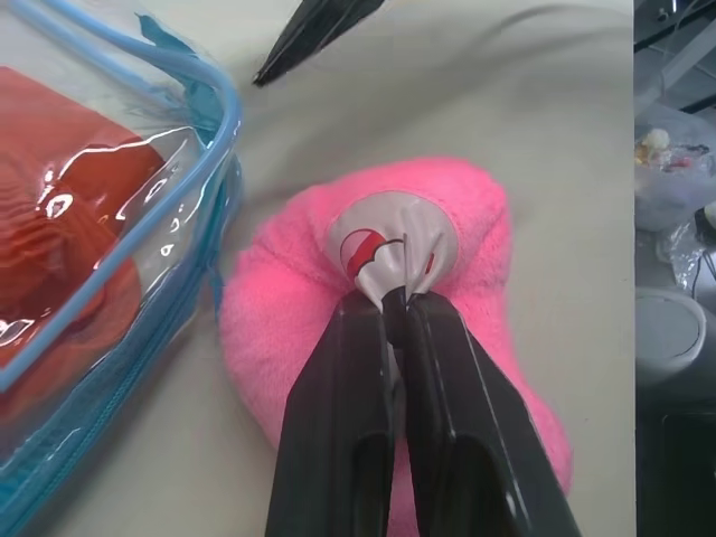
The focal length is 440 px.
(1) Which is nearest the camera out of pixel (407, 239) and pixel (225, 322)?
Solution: Pixel (407, 239), it seems.
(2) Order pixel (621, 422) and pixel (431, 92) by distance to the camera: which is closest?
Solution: The closer one is pixel (621, 422).
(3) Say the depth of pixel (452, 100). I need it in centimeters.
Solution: Roughly 21.6 cm from the viewpoint.
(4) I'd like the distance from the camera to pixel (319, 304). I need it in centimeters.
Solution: I'd estimate 10.4 cm.
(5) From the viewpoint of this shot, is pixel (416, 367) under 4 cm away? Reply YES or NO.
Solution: NO
